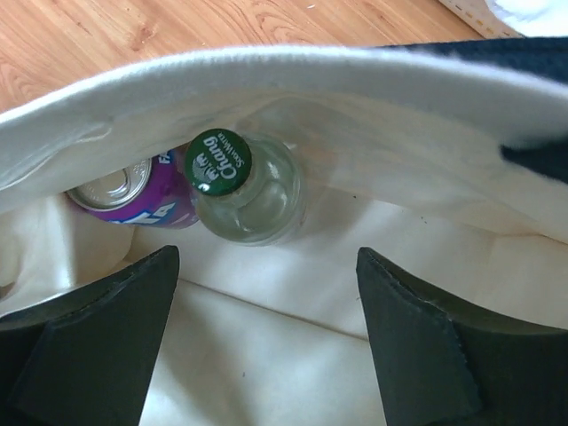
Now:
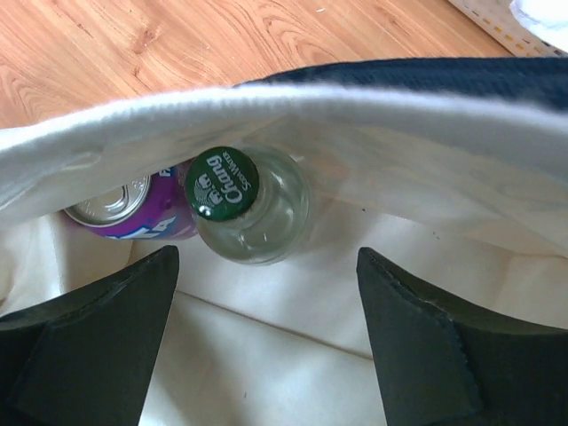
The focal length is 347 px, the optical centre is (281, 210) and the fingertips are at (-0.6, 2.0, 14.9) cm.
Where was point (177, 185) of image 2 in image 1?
[176, 173]
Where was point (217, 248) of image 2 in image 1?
[214, 227]
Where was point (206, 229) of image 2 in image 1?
[203, 211]
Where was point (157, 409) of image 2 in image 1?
[161, 382]
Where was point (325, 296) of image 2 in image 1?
[320, 282]
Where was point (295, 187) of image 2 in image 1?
[288, 172]
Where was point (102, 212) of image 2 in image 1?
[106, 197]
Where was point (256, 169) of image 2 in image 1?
[249, 149]
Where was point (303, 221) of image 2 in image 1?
[296, 203]
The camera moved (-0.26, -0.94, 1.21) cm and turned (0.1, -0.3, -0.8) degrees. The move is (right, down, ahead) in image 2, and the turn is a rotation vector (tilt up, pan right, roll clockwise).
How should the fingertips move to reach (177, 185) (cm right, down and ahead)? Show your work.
Match in image 1: (176, 173)
Lens distortion: small
Without the rotation = (176, 173) rotated by (-0.1, 0.3, 0.8) degrees = (179, 172)
Disparity in y = 172 - 185 = -13 px
Pixels from centre = 172 - 210 = -38 px
Depth = (focal length * move down - pixels from centre * move ahead) / disparity = (347 * (-0.94) - (-38) * 1.21) / (-13) = (-326.18 - (-45.98)) / (-13) = -280.2 / (-13) = 21.6 cm
Right of the camera = (x - centre x) * depth / focal length = (177 - 281) * 21.6 / 347 = -6.5 cm
Down from the camera = (y - centre y) * depth / focal length = (185 - 210) * 21.6 / 347 = -1.6 cm
Offset = (right, down, depth) - fingertips = (-6.5, -1.6, 21.6) - (-0.6, 2.0, 14.9) = (-5.9, -3.6, 6.7) cm
Between the fingers? no
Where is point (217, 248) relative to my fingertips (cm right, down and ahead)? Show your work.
Match in image 1: (214, 227)
Lens distortion: small
Without the rotation = (214, 227) rotated by (-0.1, 0.3, 0.8) degrees = (216, 227)
Disparity in y = 227 - 248 = -21 px
Pixels from centre = 227 - 210 = 17 px
Depth = (focal length * move down - pixels from centre * move ahead) / disparity = (347 * (-0.94) - 17 * 1.21) / (-21) = (-326.18 - 20.57) / (-21) = -346.75 / (-21) = 16.5 cm
Right of the camera = (x - centre x) * depth / focal length = (217 - 281) * 16.5 / 347 = -3.0 cm
Down from the camera = (y - centre y) * depth / focal length = (248 - 210) * 16.5 / 347 = 1.8 cm
Offset = (right, down, depth) - fingertips = (-3.0, 1.8, 16.5) - (-0.6, 2.0, 14.9) = (-2.4, -0.2, 1.6) cm
Between the fingers? maybe
